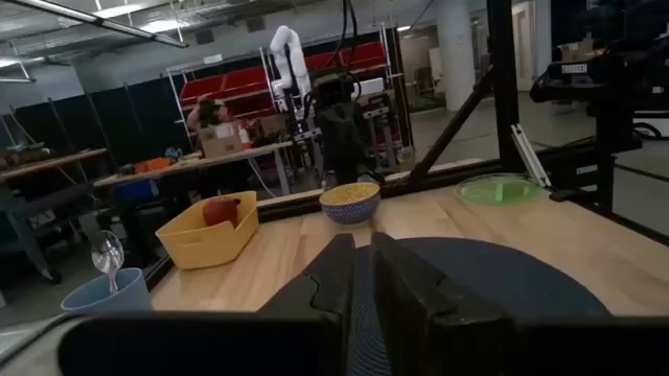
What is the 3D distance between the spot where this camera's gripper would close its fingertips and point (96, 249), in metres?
0.417

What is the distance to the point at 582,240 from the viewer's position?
452 mm

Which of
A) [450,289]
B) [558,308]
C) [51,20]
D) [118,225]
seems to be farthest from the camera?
[51,20]

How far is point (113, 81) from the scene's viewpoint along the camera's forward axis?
14.967 feet

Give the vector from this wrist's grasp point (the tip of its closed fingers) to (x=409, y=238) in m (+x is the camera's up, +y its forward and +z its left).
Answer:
(-0.058, 0.441, -0.108)

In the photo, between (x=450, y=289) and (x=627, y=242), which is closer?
(x=450, y=289)

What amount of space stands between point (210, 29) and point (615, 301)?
5253 mm

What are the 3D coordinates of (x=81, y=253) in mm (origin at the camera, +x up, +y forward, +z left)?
(-677, 3646, 2784)

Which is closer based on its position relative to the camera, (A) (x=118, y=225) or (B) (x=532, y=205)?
(B) (x=532, y=205)

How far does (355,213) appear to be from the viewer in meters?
0.647

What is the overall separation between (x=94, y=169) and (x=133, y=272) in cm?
440.8

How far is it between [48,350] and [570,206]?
797 mm

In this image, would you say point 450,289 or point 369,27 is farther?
point 369,27

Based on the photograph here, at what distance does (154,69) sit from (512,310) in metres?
5.338

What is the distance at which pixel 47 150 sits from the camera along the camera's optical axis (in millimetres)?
3753

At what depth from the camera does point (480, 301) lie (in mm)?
63

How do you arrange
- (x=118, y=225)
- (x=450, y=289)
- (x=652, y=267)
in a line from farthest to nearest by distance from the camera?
1. (x=118, y=225)
2. (x=652, y=267)
3. (x=450, y=289)

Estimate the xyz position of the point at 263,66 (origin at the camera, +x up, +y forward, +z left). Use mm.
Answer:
(1729, 4675, 1009)

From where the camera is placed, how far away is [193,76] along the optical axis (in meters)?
4.718

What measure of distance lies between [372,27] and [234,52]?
200.2 cm

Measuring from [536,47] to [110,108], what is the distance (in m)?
6.329

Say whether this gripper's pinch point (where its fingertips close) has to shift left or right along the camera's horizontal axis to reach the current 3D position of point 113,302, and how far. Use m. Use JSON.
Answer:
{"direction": "left", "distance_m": 0.243}

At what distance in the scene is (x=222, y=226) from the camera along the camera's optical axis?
1.938 ft

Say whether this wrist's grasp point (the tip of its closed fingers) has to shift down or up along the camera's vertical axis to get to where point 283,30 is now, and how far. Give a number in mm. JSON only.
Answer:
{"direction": "up", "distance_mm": 1285}

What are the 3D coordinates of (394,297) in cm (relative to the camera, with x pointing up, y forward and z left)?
(-2.5, 8.1, -1.4)

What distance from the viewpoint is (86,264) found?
130.65 inches

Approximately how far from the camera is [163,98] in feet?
14.734
